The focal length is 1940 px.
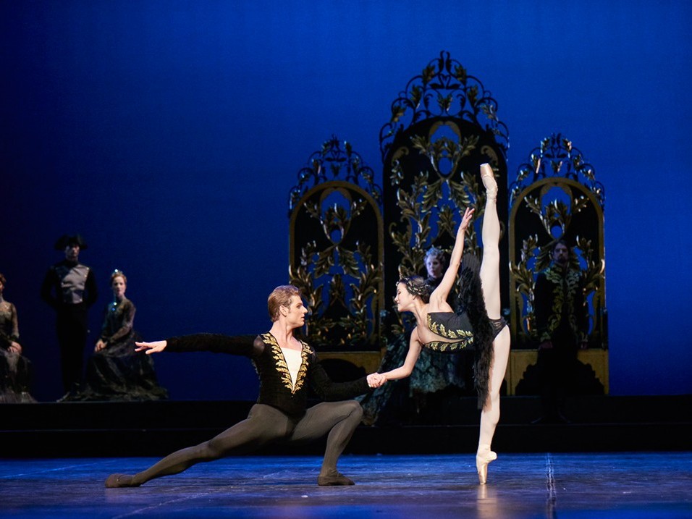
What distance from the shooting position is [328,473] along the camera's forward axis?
8.61 meters

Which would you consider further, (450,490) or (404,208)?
(404,208)

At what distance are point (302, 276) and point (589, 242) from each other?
7.29ft

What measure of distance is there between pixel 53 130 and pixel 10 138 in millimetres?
497

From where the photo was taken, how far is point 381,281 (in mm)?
15004

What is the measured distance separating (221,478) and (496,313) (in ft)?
5.58

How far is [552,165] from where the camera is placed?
49.4 ft

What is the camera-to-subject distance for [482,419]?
8.90 metres

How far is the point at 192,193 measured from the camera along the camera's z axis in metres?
18.9

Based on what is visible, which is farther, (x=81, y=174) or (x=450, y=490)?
(x=81, y=174)

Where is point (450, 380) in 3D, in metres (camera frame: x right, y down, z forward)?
(0.70, 0.81, 13.05)

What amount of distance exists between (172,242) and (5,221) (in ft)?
5.80

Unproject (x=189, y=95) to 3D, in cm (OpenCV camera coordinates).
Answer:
(-153, -159, 1890)

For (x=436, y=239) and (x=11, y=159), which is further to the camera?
(x=11, y=159)

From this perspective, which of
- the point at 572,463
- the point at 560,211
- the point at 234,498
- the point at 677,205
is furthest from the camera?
the point at 677,205

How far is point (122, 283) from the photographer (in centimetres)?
1556

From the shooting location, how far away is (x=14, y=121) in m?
19.3

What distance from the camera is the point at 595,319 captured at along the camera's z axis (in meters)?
14.6

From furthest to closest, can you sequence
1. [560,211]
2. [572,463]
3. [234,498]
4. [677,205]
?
[677,205] → [560,211] → [572,463] → [234,498]

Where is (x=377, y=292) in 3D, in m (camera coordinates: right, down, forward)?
(0.24, 0.26, 15.05)

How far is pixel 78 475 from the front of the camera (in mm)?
10180

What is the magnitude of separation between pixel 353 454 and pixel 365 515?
6.77m

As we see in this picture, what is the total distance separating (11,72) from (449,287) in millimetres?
10317
